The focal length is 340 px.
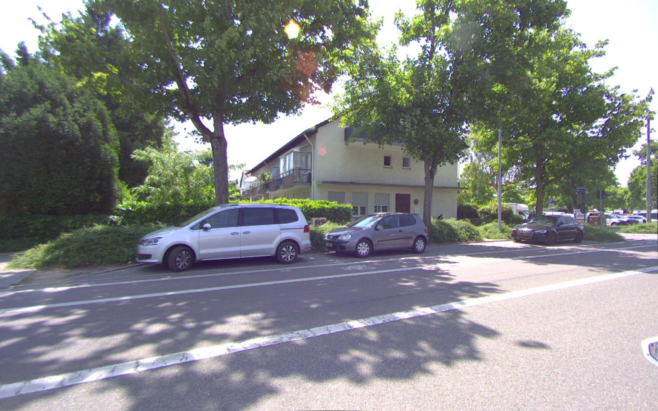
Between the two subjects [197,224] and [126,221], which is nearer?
[197,224]

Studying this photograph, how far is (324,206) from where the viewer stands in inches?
711

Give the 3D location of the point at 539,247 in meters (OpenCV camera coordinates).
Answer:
(8.90, 1.61, 14.40)

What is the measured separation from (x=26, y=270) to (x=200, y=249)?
3866 mm

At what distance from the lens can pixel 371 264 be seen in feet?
30.5

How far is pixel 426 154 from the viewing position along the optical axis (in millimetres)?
16435

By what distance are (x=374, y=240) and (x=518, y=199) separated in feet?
191

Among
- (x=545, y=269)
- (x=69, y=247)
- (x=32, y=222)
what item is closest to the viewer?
(x=545, y=269)

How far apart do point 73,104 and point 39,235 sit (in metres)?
4.74

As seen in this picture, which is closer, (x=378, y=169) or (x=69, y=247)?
(x=69, y=247)

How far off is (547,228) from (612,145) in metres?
8.57

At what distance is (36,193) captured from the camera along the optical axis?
39.0 ft

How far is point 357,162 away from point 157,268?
17.3m

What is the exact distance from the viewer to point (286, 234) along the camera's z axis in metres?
9.87

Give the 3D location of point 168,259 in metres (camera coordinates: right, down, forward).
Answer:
(-4.03, 1.22, 8.33)

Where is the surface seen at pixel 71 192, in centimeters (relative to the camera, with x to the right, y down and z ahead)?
(-958, -56, 1244)

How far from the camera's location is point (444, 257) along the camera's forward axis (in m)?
11.0

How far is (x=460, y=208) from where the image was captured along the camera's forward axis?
2751cm

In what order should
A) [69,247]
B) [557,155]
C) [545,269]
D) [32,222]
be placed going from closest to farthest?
[545,269] → [69,247] → [32,222] → [557,155]

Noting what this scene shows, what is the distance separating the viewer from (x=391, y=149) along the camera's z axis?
25.0 metres

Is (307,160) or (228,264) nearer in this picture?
(228,264)

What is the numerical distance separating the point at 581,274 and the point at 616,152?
1728 centimetres

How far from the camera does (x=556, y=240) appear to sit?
58.1ft
